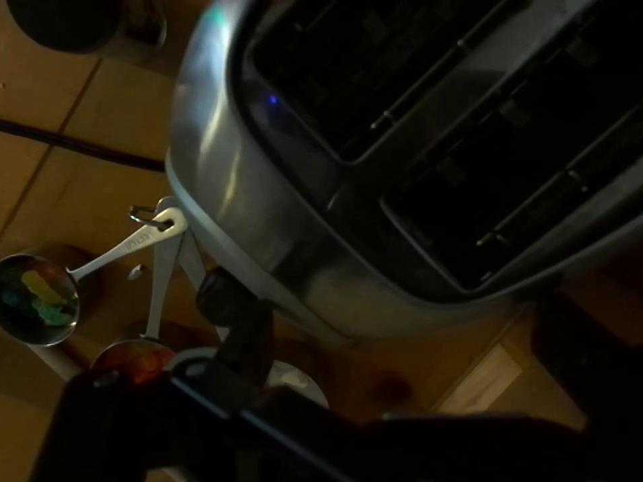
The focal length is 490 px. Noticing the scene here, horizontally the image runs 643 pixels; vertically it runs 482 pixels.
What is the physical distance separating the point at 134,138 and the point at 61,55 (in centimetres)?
6.3

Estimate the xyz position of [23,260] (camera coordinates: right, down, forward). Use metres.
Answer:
(-0.186, 0.012, 0.301)

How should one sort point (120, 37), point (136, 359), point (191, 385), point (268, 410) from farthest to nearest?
point (136, 359)
point (120, 37)
point (191, 385)
point (268, 410)

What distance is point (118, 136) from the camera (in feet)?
0.991

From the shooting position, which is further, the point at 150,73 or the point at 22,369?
the point at 22,369

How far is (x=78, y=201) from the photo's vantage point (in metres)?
0.313

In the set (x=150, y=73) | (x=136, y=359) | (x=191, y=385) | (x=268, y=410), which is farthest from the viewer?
(x=136, y=359)

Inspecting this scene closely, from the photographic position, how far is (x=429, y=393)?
1.120 ft

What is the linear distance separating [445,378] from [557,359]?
201 millimetres

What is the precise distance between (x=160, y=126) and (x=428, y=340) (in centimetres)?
22.1

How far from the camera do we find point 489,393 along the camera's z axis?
0.316 m

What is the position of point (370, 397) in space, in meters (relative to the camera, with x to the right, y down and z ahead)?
(0.034, 0.110, 0.343)

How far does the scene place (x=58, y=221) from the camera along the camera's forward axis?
1.038 feet

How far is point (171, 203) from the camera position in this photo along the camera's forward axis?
0.905 feet

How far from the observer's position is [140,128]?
0.987 feet

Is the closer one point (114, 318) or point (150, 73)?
point (150, 73)

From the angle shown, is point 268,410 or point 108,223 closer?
point 268,410

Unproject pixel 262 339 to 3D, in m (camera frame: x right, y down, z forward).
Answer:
(-0.017, 0.027, 0.136)

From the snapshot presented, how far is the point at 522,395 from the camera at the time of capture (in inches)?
11.66

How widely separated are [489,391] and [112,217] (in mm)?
268

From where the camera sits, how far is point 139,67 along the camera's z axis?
11.49 inches

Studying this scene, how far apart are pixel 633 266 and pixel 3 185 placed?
15.88 inches
